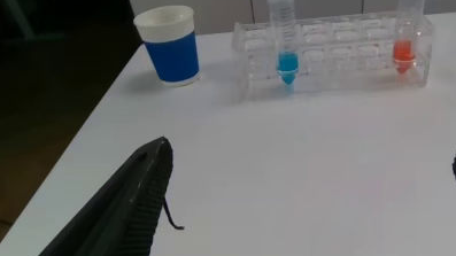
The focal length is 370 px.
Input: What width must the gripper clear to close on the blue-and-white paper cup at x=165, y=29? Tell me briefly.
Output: The blue-and-white paper cup at x=165, y=29 has a width of 6.3 centimeters.
